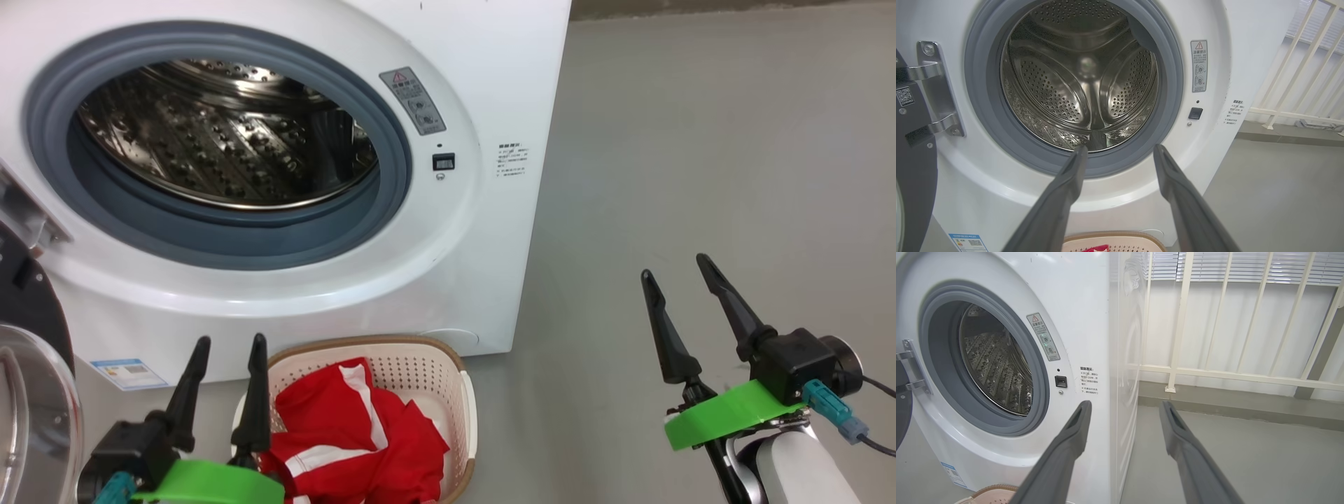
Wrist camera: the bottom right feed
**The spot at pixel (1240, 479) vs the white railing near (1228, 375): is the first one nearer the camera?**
yes

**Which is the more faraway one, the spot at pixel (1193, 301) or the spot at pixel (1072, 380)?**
The spot at pixel (1193, 301) is further away.

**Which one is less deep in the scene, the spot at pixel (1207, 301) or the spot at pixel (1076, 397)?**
The spot at pixel (1076, 397) is closer to the camera.

